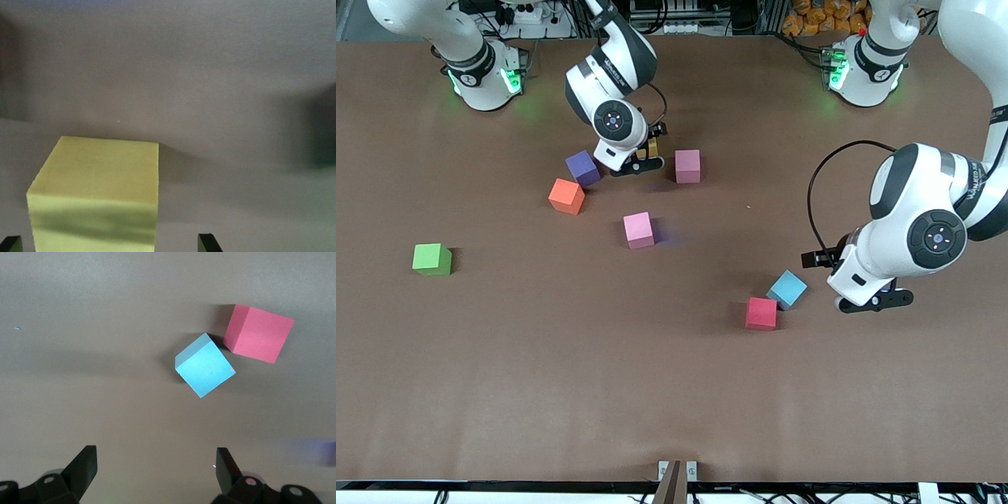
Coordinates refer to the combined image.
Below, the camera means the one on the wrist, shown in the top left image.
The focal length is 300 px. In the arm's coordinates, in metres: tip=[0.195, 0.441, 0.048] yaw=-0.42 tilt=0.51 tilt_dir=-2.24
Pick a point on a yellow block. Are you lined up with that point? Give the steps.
Yellow block: at (95, 210)
Going straight down, the gripper lands at: (111, 238)
Gap right in the image ≈ -0.005 m
Gap up in the image ≈ 0.032 m
Image right, in the arm's axes = (cos(yaw), sin(yaw)) = (cos(-0.42), sin(-0.42)) = (0.913, -0.408)
Image up, in the arm's axes = (-sin(yaw), cos(yaw)) = (0.408, 0.913)
Move = gap right * image right + gap up * image up = -0.005 * (0.913, -0.408) + 0.032 * (0.408, 0.913) = (0.008, 0.031) m
Target = tip + move = (0.195, 0.441) + (0.008, 0.031) = (0.203, 0.472) m
Length of the move = sqrt(0.008^2 + 0.031^2) = 0.032 m
Lined up (within 0.02 m)? 0.032 >= 0.02, so no
